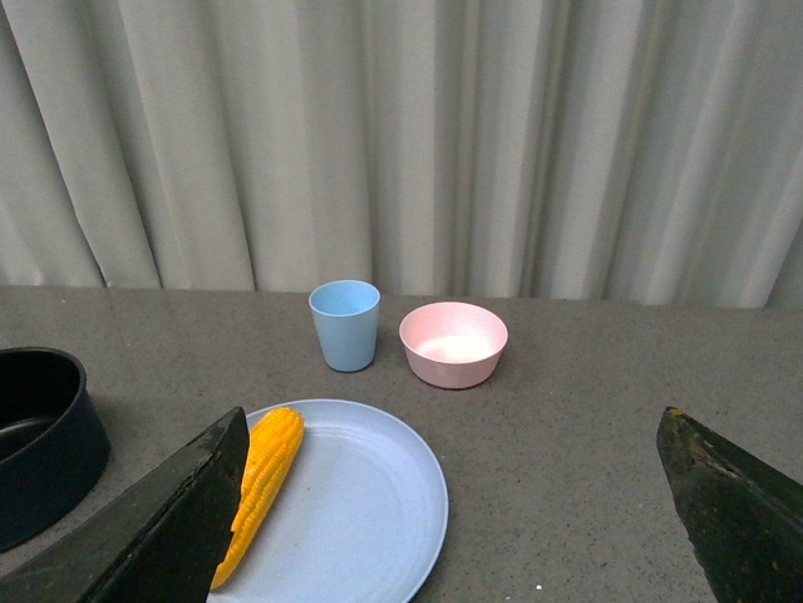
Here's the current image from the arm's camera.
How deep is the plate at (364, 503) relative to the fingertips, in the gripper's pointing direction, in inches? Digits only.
7.8
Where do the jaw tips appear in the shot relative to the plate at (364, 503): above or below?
above
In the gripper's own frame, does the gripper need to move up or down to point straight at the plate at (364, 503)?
down
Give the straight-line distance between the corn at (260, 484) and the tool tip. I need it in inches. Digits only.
12.8
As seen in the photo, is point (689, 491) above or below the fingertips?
below
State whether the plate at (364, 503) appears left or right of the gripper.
left
